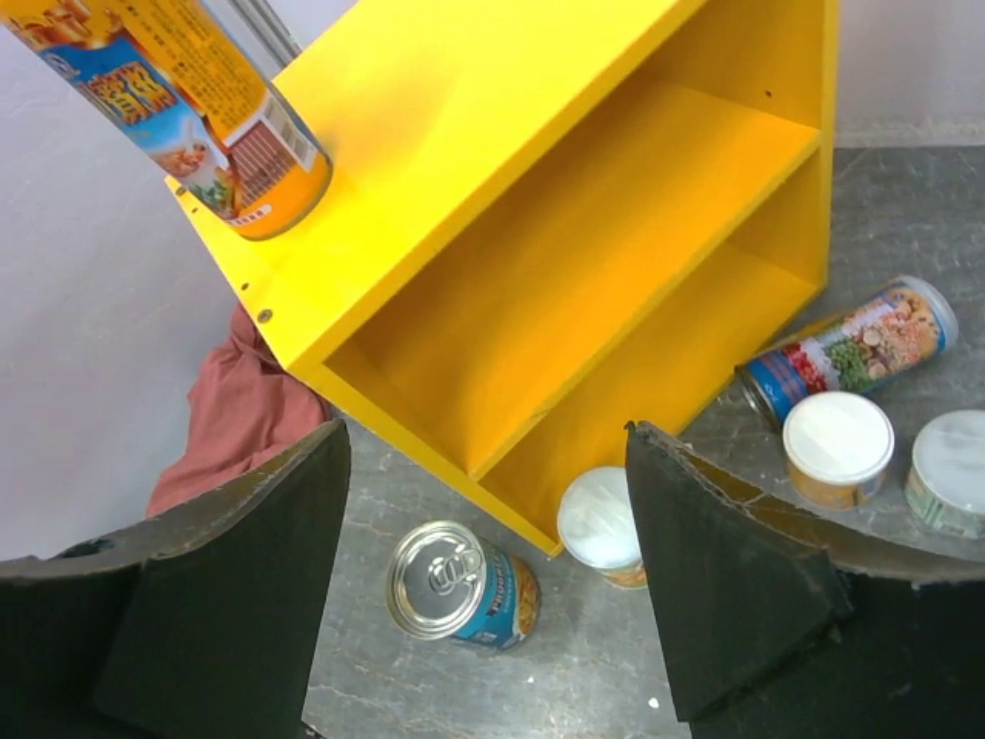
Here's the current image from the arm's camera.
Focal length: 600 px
Is the width of the silver-topped can seen at (456, 585) above 120 millimeters?
No.
Find the depth of the pale white-lidded can seen at (839, 439). Report lengths in millimetres.
403 millimeters.
